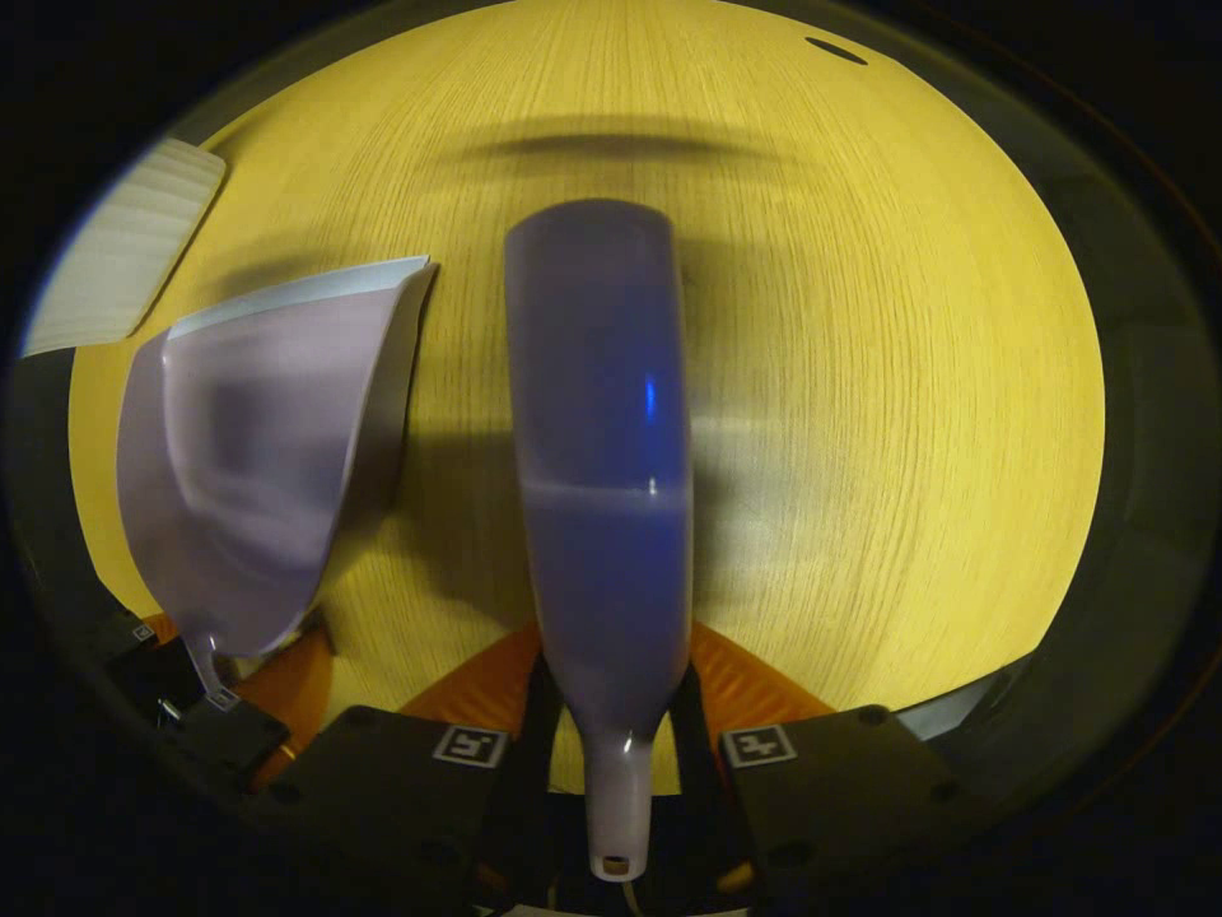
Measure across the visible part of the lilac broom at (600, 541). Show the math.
Actual size ≈ 3.6 cm
Opposite edges: (528, 547), (691, 535)
Size in the image = sqrt((691 - 528)^2 + (547 - 535)^2) = 163 px
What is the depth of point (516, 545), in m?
0.149
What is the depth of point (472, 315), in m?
0.123
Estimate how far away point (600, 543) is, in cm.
8.3
